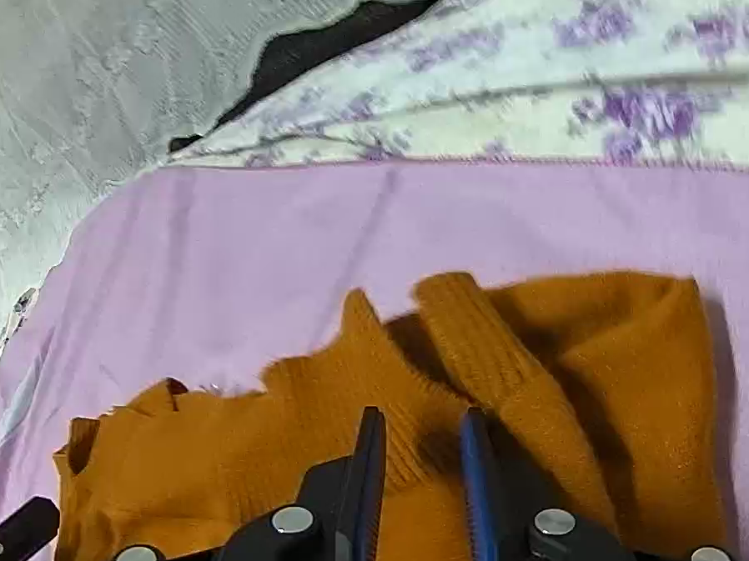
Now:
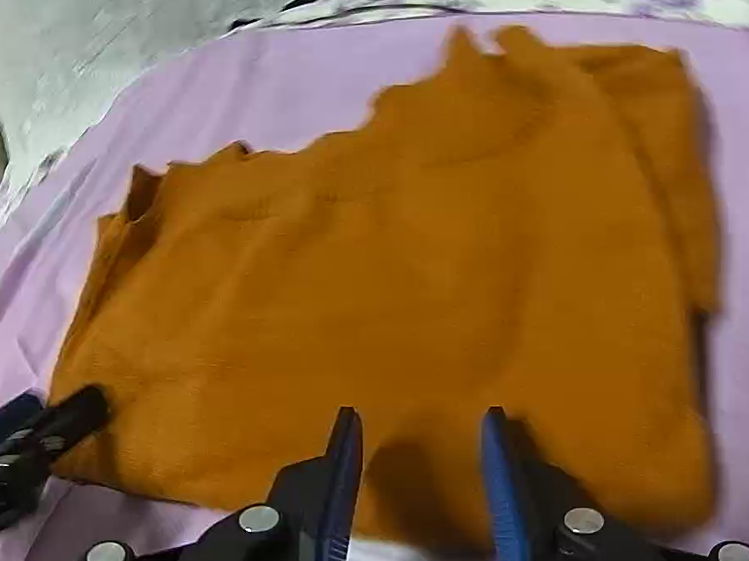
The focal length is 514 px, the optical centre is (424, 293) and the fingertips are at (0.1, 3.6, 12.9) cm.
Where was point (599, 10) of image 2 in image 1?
[560, 153]
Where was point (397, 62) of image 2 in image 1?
[327, 234]
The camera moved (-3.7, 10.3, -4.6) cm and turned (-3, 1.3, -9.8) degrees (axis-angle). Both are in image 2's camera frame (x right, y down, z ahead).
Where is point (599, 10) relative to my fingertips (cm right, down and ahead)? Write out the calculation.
In image 1: (560, 153)
Lens distortion: too large to triangulate
Depth by eye ≈ 25.4 cm
Right of the camera ≈ 10.2 cm
Down from the camera ≈ -16.5 cm
From the fingertips = (right, down, depth) − fingertips = (10.2, -16.5, 25.4) − (0.1, 3.6, 12.9) = (10.1, -20.1, 12.5) cm
Between the fingers? no
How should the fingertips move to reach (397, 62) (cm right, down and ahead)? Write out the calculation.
In image 1: (327, 234)
Lens distortion: too large to triangulate
Depth by eye ≈ 31.8 cm
Right of the camera ≈ -1.8 cm
Down from the camera ≈ -15.4 cm
From the fingertips = (right, down, depth) − fingertips = (-1.8, -15.4, 31.8) − (0.1, 3.6, 12.9) = (-1.9, -19.0, 18.9) cm
Between the fingers? no
